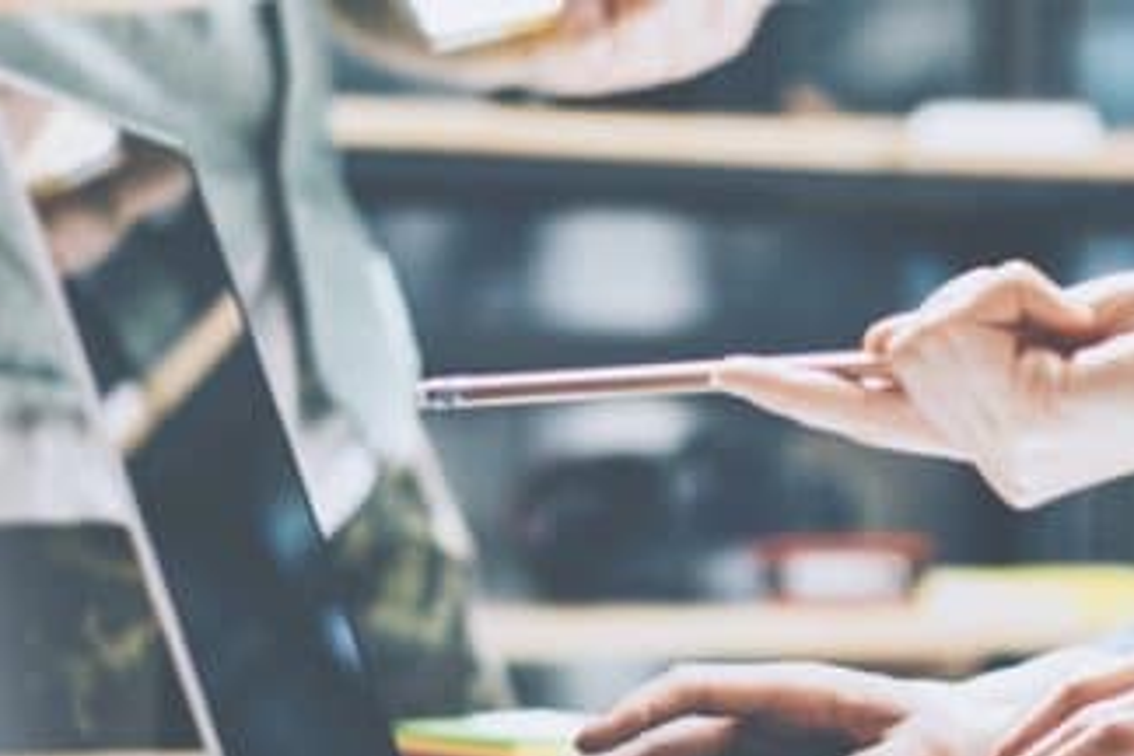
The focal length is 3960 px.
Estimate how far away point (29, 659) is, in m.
1.982
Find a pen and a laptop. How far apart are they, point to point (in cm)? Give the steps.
Pen: at (614, 383), depth ≈ 113.3 cm
Laptop: at (316, 652), depth ≈ 115.1 cm
Difference in the image plane ≈ 11.7 cm
Depth difference = 115.1 - 113.3 = 1.8 cm
Straight-line distance = √(difference in the image plane² + depth difference²) = √(11.7² + 1.8²) = 11.8 cm
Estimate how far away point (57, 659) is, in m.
1.982
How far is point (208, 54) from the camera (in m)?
1.960
